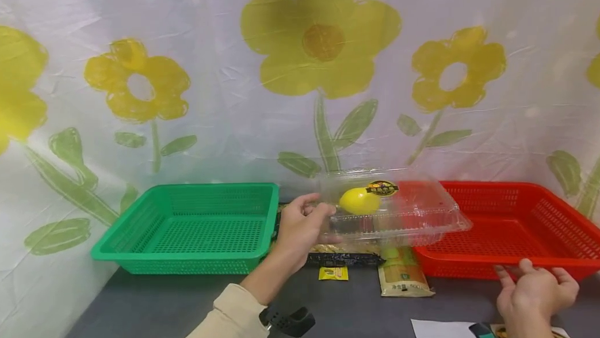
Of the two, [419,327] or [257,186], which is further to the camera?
[257,186]

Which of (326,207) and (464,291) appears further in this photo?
(464,291)

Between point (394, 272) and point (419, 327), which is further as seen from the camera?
point (394, 272)

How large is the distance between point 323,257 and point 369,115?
1.153ft

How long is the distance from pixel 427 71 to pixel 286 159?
36.9 centimetres

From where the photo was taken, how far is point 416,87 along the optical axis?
22.51 inches

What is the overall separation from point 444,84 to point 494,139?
201mm

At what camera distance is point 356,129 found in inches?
24.63

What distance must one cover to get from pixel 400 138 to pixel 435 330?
1.352 ft

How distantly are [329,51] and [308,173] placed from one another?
329 millimetres

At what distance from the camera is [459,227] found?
432 millimetres

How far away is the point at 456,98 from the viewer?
0.591 meters

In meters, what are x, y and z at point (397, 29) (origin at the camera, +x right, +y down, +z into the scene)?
(0.174, -0.278, 0.493)

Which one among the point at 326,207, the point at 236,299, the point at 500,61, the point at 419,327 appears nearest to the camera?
the point at 236,299

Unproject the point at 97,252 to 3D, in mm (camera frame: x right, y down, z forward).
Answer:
(-400, 182, 554)

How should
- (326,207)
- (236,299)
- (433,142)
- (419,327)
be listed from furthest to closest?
(433,142)
(419,327)
(326,207)
(236,299)

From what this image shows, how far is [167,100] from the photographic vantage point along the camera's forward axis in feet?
1.851

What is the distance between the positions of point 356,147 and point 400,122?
11.4cm

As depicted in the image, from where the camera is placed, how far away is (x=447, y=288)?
1.777 ft

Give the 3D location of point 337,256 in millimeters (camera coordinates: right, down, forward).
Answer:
(78, 204, 599)

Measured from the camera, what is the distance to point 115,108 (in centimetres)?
54.5

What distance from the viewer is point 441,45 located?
0.521 m

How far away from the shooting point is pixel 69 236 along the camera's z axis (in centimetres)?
51.2
